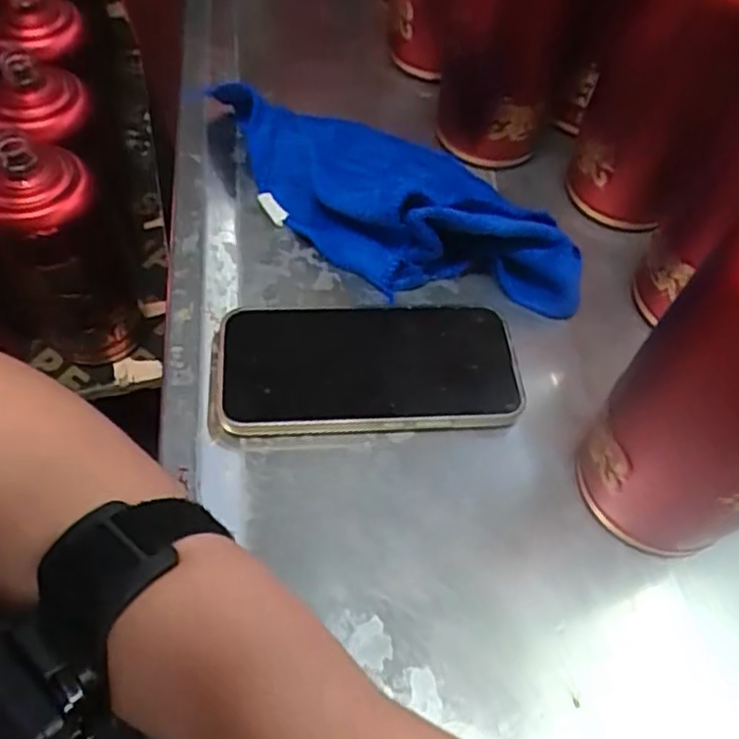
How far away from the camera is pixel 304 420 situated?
12.79 inches

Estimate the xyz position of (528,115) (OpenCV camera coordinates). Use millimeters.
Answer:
(104, -167, 432)

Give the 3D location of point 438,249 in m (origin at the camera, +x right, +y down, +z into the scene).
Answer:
(0.040, -0.069, 0.381)

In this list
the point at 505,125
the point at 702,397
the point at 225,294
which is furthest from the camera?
the point at 505,125

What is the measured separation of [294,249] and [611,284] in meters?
0.196

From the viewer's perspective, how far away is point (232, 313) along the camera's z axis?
0.359m

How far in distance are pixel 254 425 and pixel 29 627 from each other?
5.51 inches

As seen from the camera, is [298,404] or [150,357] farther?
[150,357]

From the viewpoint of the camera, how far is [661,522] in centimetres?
30.8

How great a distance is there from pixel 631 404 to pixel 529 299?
128 mm

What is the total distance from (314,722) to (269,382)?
7.80 inches

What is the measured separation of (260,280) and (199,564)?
214mm

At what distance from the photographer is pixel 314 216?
0.407m

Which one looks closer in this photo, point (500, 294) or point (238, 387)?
point (238, 387)

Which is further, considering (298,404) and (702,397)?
(298,404)

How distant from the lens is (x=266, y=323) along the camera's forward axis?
14.03 inches

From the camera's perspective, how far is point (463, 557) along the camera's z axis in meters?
0.307

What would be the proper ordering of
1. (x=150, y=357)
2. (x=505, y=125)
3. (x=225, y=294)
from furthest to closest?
(x=150, y=357) → (x=505, y=125) → (x=225, y=294)

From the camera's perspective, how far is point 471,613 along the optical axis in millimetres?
295

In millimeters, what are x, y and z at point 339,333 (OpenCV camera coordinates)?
(-16, -19, 354)

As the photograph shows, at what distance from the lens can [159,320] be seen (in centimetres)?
56.4

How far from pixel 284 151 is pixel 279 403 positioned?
0.179m

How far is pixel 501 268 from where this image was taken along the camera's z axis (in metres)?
0.393
